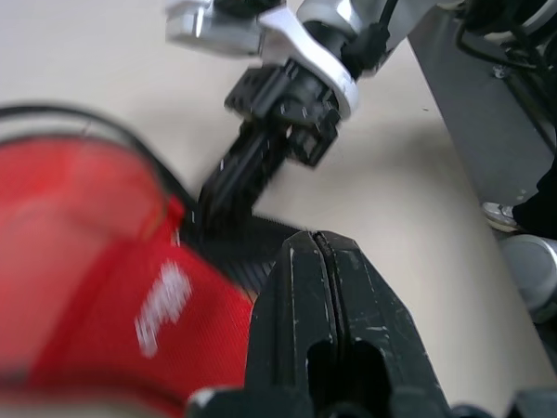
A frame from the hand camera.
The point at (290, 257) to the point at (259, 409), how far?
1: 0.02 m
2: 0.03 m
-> 2
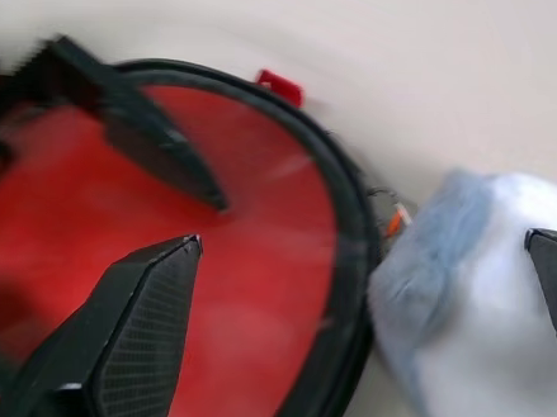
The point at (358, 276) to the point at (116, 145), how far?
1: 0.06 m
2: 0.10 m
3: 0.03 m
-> 2
